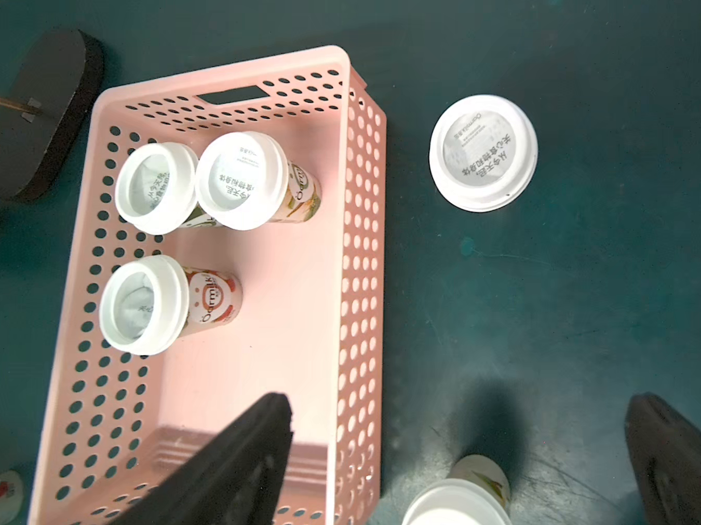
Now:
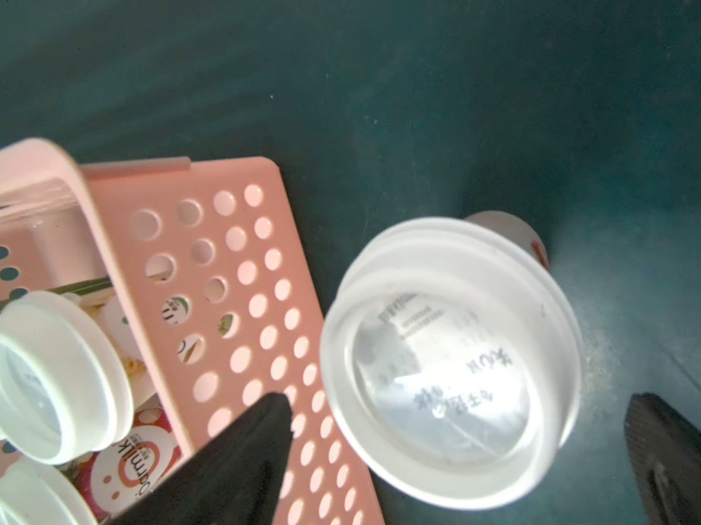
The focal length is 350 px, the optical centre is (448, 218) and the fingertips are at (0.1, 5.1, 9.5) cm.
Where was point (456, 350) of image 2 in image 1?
[487, 143]
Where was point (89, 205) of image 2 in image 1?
[347, 72]
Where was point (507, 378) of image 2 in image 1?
[505, 150]
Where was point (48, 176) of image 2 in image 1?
[331, 60]
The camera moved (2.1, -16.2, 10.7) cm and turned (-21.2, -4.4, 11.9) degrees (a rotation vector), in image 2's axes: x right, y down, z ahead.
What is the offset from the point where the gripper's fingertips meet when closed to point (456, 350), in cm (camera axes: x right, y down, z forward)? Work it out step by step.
In image 1: (487, 143)
Lens distortion: small
With the camera's turn undone = (487, 143) rotated by (21.2, 4.4, -11.9) degrees = (489, -24)
Shift in y = -24 - 350 = -374 px
Pixels from centre = -24 - 218 = -242 px
Depth = (focal length * move down - pixels from centre * move ahead) / shift = (350 * (-16.2) - (-242) * 10.7) / (-374) = (-5670 - (-2589.4)) / (-374) = -3080.6 / (-374) = 8.2 cm
Right of the camera: about 0.2 cm
Down from the camera: about 2.9 cm
From the fingertips = (right, down, depth) - fingertips = (0.2, 2.9, 8.2) - (0.1, 5.1, 9.5) = (0.1, -2.2, -1.3) cm
Is that point where the fingertips would close? no
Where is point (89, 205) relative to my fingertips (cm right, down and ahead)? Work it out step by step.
In image 1: (347, 72)
Lens distortion: small, but non-square pixels can throw off triangulation
Estimated depth: about 10.1 cm
Right of the camera = (x - centre x) * depth / focal length = (89 - 448) * 10.1 / 350 = -10.4 cm
Down from the camera = (y - centre y) * depth / focal length = (205 - 218) * 10.1 / 350 = -0.4 cm
From the fingertips = (right, down, depth) - fingertips = (-10.4, -0.4, 10.1) - (0.1, 5.1, 9.5) = (-10.5, -5.5, 0.6) cm
Is that point where the fingertips would close? no
